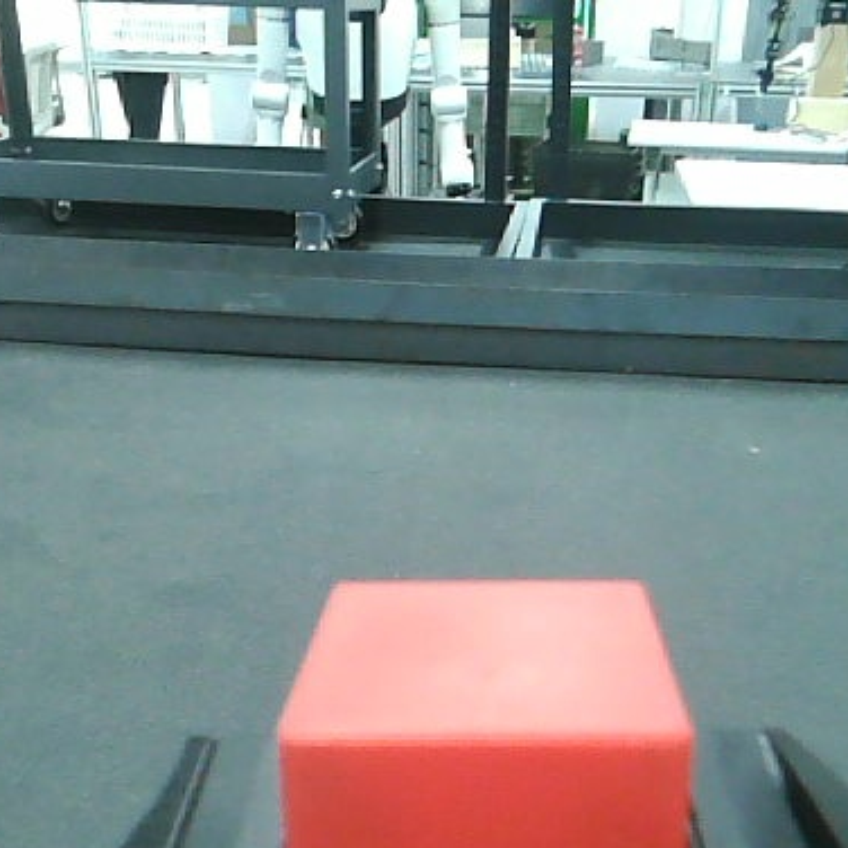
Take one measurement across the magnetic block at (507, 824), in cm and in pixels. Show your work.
Actual size ≈ 3.3 cm
Opposite edges: (283, 824), (691, 824)
Apparent size = 691 − 283 = 408 px
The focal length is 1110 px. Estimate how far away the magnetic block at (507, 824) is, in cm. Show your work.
Distance = focal length × actual size / apparent size = 1110 × 3.3 / 408 = 9.0 cm
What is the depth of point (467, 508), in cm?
77.8
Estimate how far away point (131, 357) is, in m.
1.054
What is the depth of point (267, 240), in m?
1.808
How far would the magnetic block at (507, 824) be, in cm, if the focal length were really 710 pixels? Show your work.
Distance = focal length × actual size / apparent size = 710 × 3.3 / 408 = 5.7 cm
